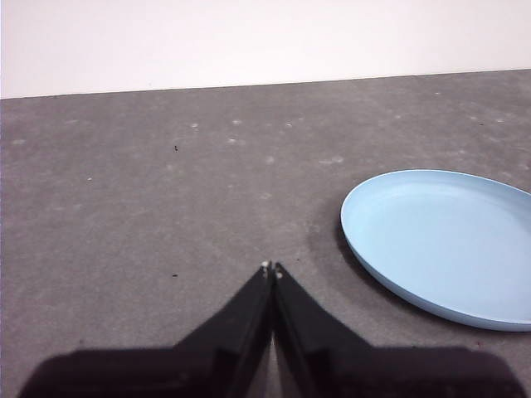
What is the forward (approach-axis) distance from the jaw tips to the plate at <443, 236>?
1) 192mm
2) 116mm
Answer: 1
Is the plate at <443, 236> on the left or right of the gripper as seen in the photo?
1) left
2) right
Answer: 2
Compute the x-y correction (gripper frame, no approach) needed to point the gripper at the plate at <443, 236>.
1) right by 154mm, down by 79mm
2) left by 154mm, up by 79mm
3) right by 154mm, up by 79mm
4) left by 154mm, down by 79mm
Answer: 1
